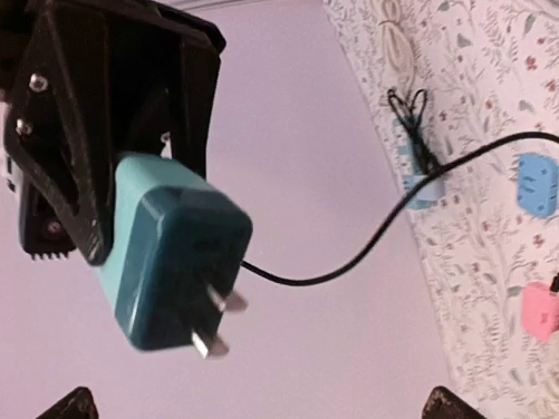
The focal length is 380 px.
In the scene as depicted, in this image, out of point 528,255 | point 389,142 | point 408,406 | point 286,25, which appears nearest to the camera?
point 528,255

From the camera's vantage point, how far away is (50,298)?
636mm

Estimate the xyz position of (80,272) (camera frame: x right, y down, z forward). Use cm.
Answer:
(-38.1, 12.0, 65.6)

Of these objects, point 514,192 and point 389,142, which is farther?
point 389,142

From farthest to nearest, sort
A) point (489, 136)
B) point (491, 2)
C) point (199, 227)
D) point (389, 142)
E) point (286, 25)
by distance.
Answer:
point (286, 25)
point (389, 142)
point (489, 136)
point (491, 2)
point (199, 227)

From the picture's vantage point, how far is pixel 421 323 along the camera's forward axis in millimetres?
663

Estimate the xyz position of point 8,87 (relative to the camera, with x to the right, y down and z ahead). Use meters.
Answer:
(-0.107, -0.050, 0.119)

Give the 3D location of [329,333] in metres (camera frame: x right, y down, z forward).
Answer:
(0.091, 0.222, 0.653)

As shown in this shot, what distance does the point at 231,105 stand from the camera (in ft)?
2.560

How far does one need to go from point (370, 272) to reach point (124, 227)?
0.646 metres

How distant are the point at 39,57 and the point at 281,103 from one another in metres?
0.718

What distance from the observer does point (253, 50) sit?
0.828 meters

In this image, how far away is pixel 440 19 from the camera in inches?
17.87

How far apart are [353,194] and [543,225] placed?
407mm

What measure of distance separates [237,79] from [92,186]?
2.505 ft

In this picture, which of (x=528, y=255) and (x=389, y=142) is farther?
(x=389, y=142)

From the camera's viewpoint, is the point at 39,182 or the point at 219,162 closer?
the point at 39,182

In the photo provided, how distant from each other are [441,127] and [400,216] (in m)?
0.234

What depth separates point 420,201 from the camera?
1.969 feet

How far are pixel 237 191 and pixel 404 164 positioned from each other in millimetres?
314

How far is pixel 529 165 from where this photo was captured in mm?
348

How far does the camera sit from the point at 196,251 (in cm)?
8.3

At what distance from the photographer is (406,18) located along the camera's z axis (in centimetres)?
53.5
